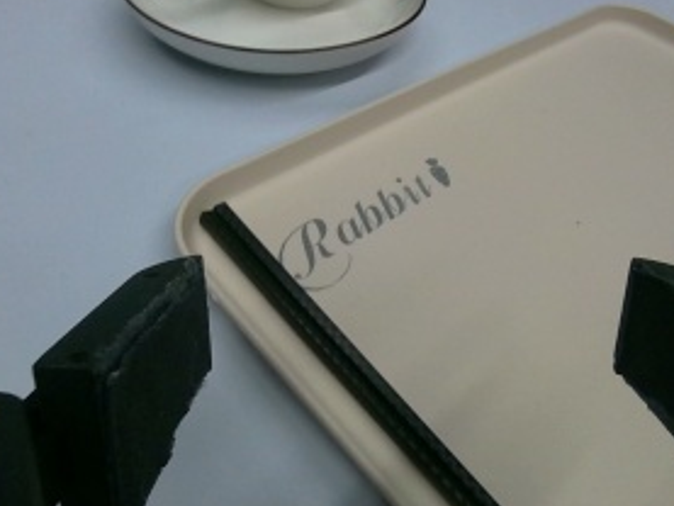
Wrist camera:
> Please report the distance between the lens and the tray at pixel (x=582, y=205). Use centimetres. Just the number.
25.2
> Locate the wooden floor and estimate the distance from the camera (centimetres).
not in this picture
